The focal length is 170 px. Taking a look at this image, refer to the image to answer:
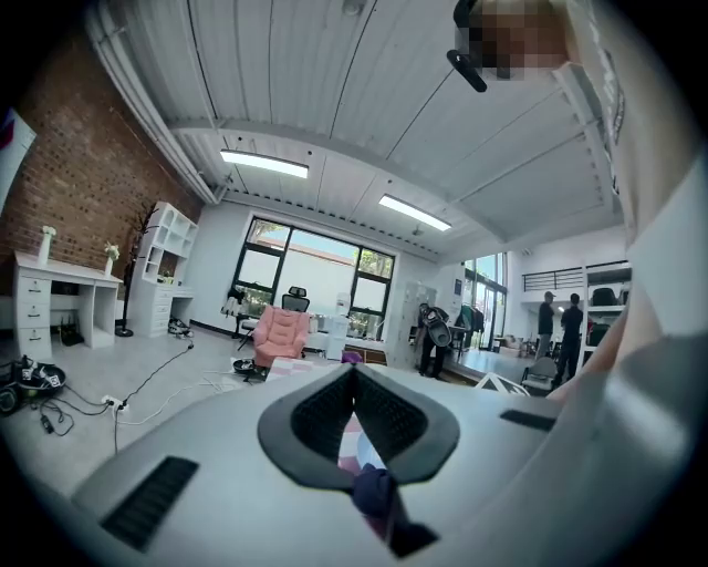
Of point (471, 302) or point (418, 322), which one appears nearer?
point (418, 322)

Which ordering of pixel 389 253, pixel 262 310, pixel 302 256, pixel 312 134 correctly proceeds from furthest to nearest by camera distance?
pixel 389 253, pixel 302 256, pixel 262 310, pixel 312 134

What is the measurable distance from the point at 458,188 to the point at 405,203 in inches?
32.67

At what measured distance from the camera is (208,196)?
2389 mm

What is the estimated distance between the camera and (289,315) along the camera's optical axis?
2.307m

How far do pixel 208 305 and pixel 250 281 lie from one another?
3.261ft

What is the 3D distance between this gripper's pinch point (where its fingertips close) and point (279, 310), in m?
2.458

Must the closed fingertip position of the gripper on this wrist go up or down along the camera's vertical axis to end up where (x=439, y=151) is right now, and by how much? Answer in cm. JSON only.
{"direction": "up", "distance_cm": 154.3}

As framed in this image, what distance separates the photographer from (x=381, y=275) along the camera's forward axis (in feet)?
13.699

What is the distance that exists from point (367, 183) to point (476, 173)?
59.29 inches

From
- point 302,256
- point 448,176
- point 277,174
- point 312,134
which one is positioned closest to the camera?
point 312,134

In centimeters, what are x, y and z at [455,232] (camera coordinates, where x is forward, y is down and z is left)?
(301.6, -103.9, -208.9)

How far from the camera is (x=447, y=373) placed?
279.7cm

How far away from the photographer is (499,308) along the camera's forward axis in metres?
4.443

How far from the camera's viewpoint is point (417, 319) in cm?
351.0

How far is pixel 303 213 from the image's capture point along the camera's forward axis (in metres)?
3.335

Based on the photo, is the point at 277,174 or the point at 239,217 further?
the point at 239,217

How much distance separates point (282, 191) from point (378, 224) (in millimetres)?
2070

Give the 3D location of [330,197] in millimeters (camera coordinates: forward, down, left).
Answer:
(2850, -1563, 412)

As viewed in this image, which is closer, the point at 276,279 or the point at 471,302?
the point at 276,279

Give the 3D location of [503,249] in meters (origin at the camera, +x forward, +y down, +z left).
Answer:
(2.530, -0.638, -2.904)

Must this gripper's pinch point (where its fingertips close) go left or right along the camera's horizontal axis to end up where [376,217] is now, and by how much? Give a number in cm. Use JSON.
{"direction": "right", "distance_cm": 47.5}

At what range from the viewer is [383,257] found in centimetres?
422.5

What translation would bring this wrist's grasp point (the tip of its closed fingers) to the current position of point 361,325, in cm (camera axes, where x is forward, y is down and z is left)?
(380.9, 95.8, -19.5)

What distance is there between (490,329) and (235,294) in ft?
23.455

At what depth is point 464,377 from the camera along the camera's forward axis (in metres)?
2.457

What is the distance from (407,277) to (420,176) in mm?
2532
